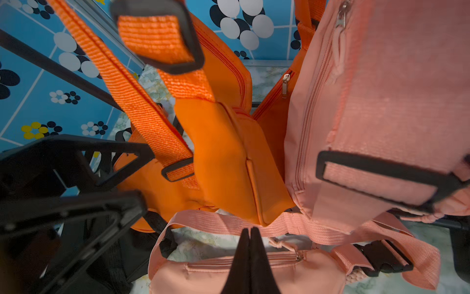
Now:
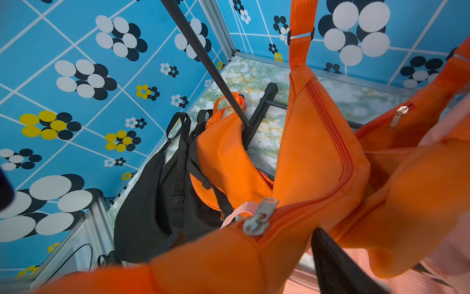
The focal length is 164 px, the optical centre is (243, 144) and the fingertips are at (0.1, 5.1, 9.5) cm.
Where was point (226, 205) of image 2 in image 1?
[160, 223]
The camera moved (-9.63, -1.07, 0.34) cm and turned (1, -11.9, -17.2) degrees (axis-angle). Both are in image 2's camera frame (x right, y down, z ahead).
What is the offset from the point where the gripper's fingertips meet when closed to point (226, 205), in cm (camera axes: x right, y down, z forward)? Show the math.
Match in image 1: (160, 223)
Lens distortion: small
Without the rotation = (160, 223) rotated by (-1, 11.9, 17.2) degrees = (181, 198)
Shift in x = 181 - 226 = -45 px
Pixels from centre = 181 - 243 = -62 px
Depth = (focal length * move right - pixels from centre * move ahead) / shift = (164 * (-9.63) - (-62) * 0.34) / (-45) = (-1579.32 - (-21.08)) / (-45) = -1558.24 / (-45) = 34.6 cm
Right of the camera ≈ -3.6 cm
Down from the camera ≈ 12.1 cm
From the fingertips = (right, down, depth) - fingertips = (-3.6, 12.1, 34.6) - (0.1, 5.1, 9.5) = (-3.7, 7.0, 25.1) cm
If I closed now, would that point be between the fingertips? no
